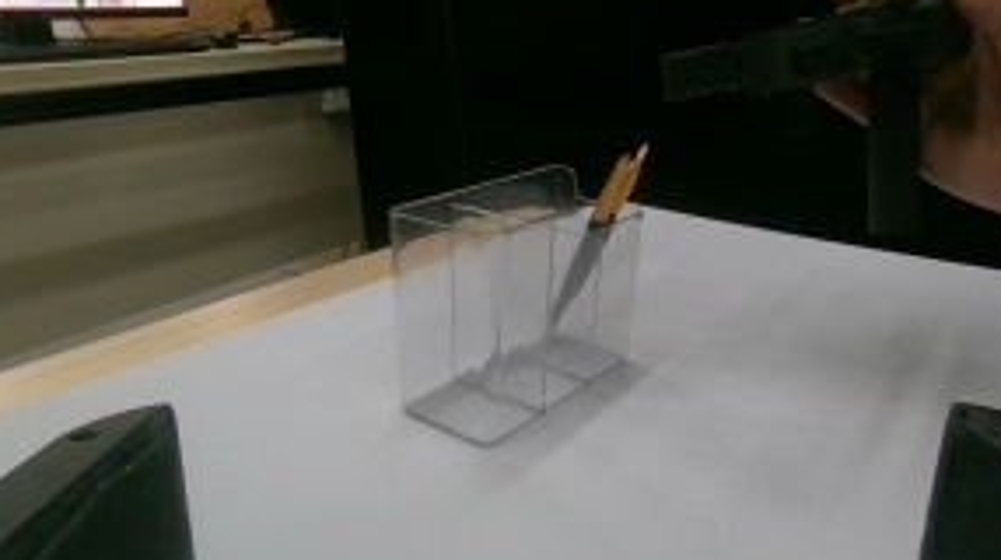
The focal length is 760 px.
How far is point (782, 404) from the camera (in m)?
0.385
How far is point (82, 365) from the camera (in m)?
0.469
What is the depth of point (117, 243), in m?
1.557
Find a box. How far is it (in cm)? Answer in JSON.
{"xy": [516, 278], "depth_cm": 32.0}
